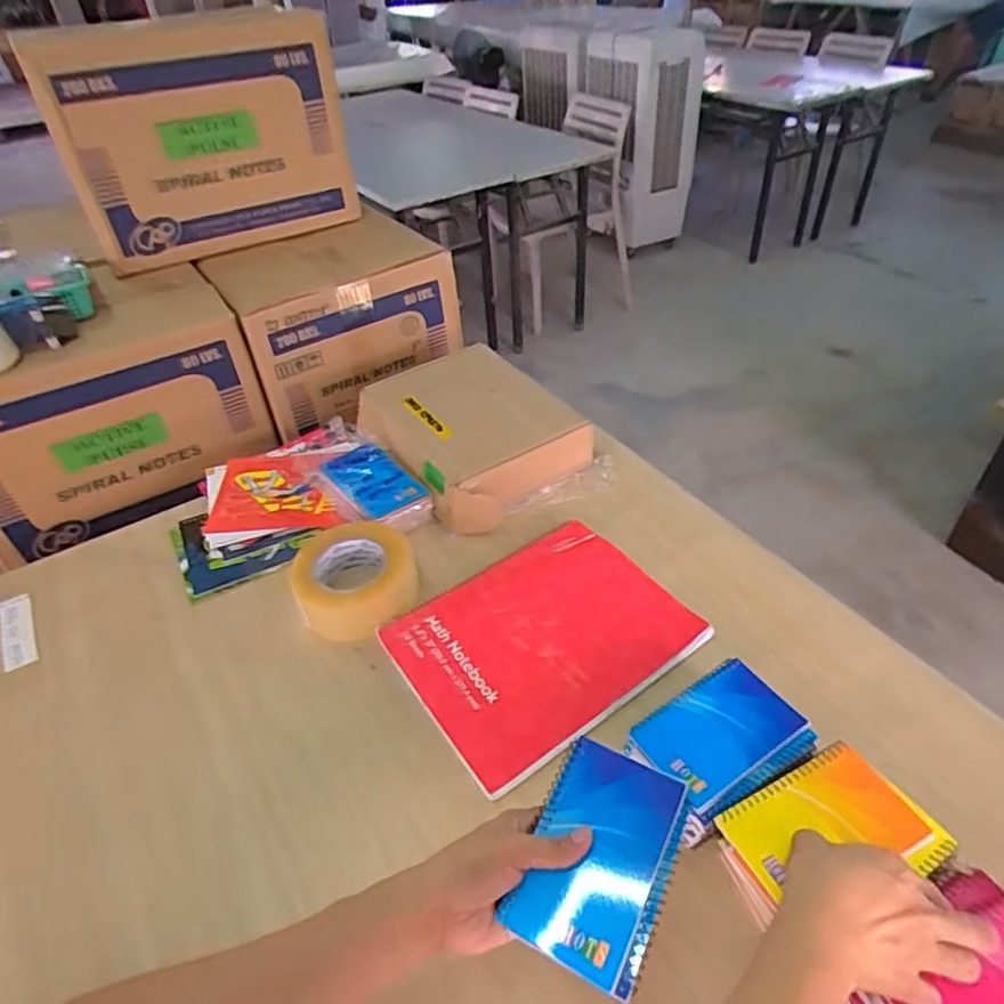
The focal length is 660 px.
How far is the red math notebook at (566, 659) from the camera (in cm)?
66.9
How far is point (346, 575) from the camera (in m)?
0.696
